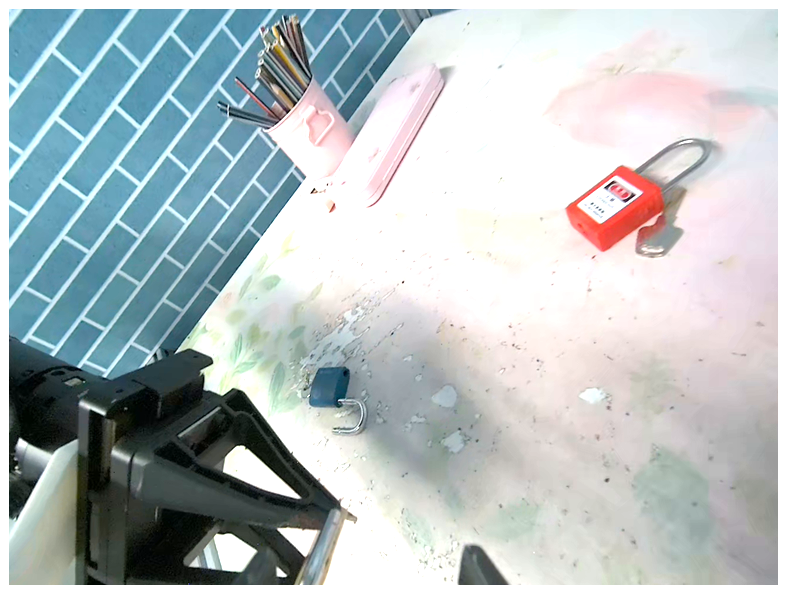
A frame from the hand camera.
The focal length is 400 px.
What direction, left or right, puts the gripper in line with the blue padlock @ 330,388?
left
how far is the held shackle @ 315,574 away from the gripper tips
70 millimetres
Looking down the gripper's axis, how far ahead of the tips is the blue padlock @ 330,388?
251 millimetres
